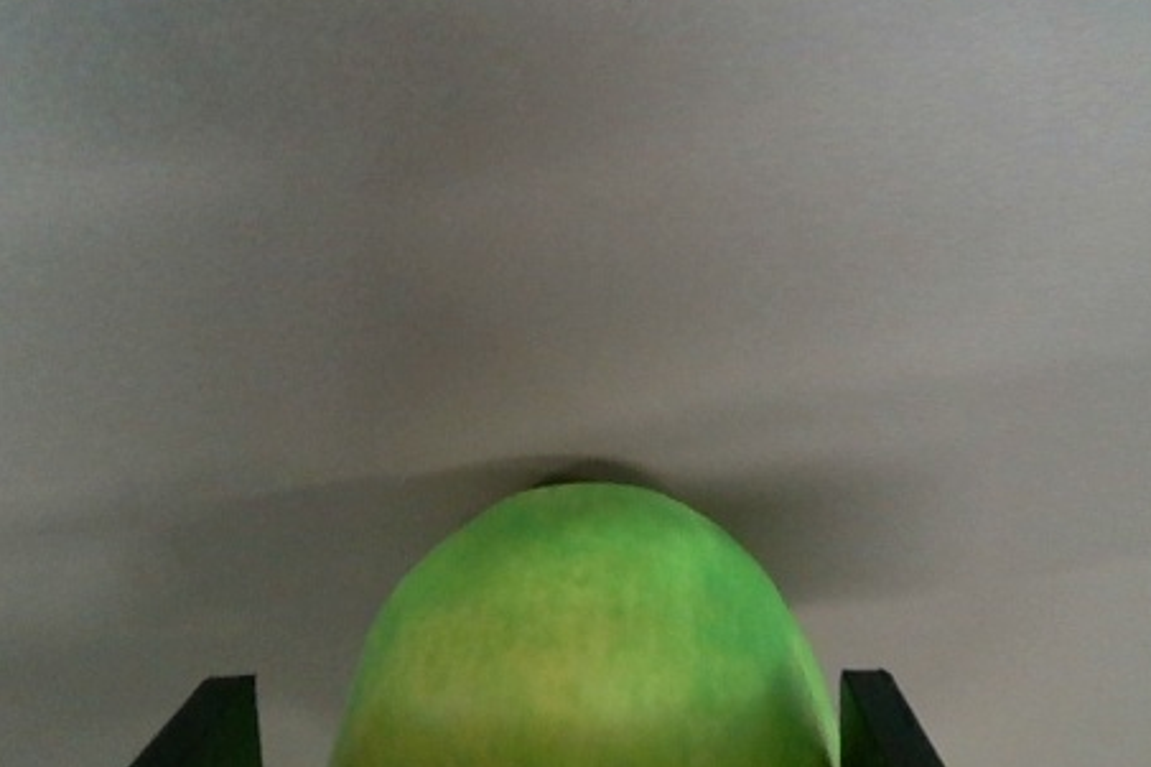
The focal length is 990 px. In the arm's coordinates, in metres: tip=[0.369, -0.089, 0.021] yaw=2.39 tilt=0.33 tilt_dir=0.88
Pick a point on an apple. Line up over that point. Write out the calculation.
Apple: at (586, 724)
Going straight down, the gripper lands at: (549, 691)
Error right in the image ≈ 0.006 m
Error up in the image ≈ 0.022 m (measured parallel to the ground, though from here the point appears below the landing spot)
Image right, in the arm's axes = (cos(yaw), sin(yaw)) = (cos(2.39), sin(2.39)) = (-0.731, 0.683)
Image up, in the arm's axes = (-sin(yaw), cos(yaw)) = (-0.683, -0.731)
Move = error right * image right + error up * image up = 0.006 * (-0.731, 0.683) + 0.022 * (-0.683, -0.731) = (-0.019, -0.012) m
Target = tip + move = (0.369, -0.089) + (-0.019, -0.012) = (0.350, -0.101) m
Length of the move = sqrt((-0.019)^2 + (-0.012)^2) = 0.022 m
Lined up to begin with (within 0.02 m)? 0.022 >= 0.02, so no
